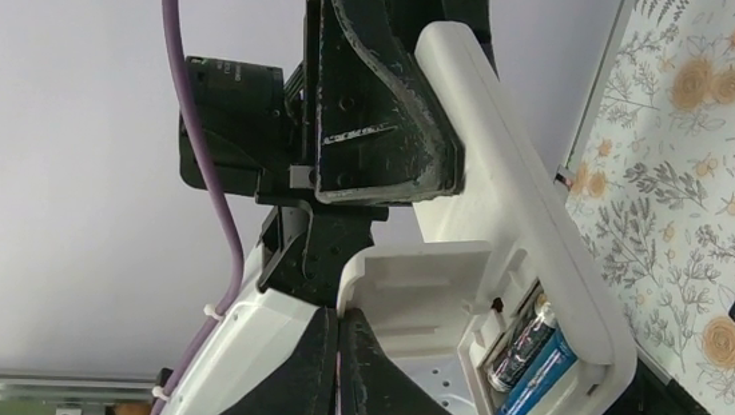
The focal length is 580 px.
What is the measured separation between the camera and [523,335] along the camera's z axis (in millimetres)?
138

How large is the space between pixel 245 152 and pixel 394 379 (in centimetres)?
24.2

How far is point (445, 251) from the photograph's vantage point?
0.135 m

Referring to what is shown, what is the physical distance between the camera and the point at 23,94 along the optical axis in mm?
615

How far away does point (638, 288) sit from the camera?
0.547 meters

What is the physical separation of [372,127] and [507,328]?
89mm

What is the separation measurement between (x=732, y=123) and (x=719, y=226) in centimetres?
8.1

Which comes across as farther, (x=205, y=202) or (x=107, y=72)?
(x=205, y=202)

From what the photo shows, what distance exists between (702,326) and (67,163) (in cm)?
65.8

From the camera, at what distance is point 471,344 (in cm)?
16.1

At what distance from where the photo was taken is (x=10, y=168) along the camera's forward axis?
64.2cm

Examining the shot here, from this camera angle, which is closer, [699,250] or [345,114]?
[345,114]

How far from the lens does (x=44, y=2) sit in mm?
586

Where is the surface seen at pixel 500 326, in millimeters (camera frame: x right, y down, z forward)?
(34, 30, 146)

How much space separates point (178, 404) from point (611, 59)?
0.568 m

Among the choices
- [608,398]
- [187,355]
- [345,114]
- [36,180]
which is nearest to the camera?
[608,398]

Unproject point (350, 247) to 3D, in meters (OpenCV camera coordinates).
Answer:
(-0.010, 0.024, 0.341)

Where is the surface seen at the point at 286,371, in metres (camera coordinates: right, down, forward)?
(-0.014, 0.028, 0.096)

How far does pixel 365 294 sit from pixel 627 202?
0.507 m

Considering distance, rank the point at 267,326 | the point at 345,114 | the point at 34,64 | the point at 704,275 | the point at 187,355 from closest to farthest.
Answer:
1. the point at 345,114
2. the point at 267,326
3. the point at 187,355
4. the point at 704,275
5. the point at 34,64

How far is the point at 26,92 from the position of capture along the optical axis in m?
0.615

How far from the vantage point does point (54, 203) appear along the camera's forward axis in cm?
66.6

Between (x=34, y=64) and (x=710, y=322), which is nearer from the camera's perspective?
(x=710, y=322)
